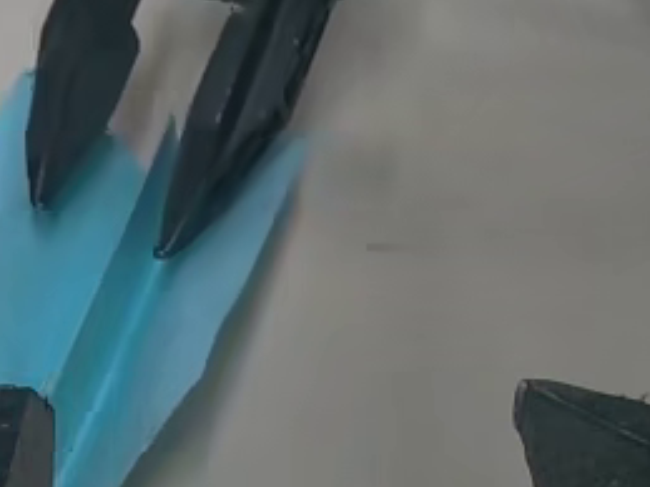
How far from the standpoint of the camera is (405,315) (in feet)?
0.71

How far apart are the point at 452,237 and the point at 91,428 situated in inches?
3.60

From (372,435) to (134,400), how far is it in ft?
0.16

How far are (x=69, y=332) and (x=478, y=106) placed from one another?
4.64 inches

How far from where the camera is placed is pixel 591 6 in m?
0.28

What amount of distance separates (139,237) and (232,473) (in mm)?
61

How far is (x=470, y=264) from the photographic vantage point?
22.5 centimetres

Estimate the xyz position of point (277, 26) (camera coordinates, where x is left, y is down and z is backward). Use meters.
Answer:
(0.011, -0.046, -0.218)

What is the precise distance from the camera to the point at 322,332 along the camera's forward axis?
21.5cm

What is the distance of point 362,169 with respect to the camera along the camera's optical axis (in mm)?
245

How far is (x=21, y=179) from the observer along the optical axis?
24.3cm

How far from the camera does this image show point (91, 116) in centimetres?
23.2

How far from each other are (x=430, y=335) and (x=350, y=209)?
4.0 cm

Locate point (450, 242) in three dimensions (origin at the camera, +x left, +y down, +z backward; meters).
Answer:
(-0.028, 0.000, -0.230)

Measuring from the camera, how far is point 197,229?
8.57 inches

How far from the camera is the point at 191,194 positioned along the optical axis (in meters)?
0.21

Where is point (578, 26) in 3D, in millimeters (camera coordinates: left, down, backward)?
(-66, -57, -279)
